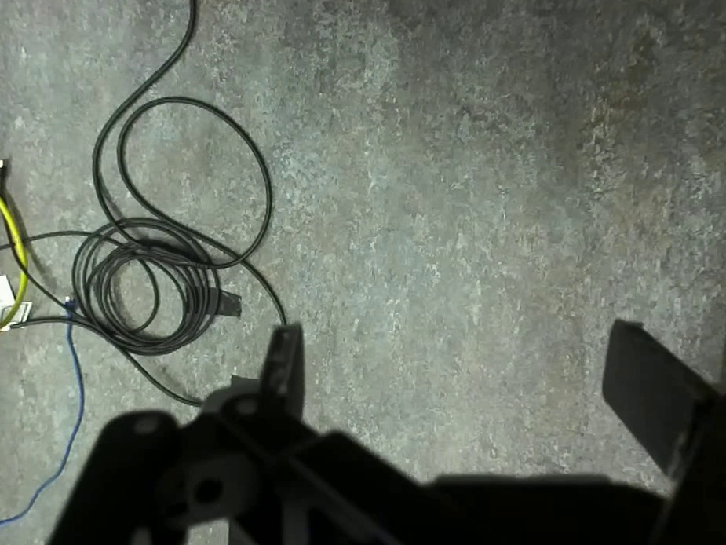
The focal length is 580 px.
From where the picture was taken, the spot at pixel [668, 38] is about 81 centimetres away.
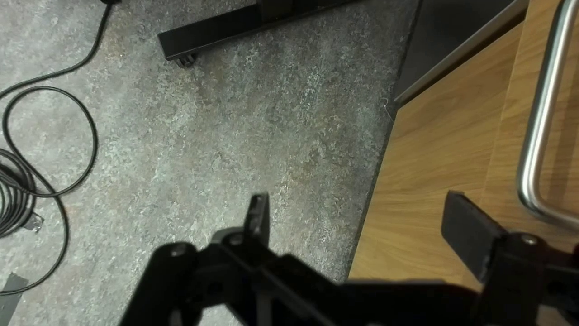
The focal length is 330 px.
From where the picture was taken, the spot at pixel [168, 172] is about 88 centimetres away.
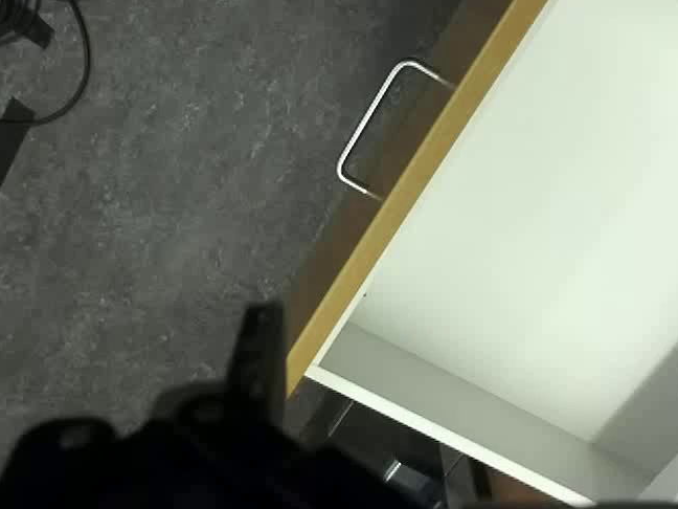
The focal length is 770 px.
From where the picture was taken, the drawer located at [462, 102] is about 49 centimetres away.
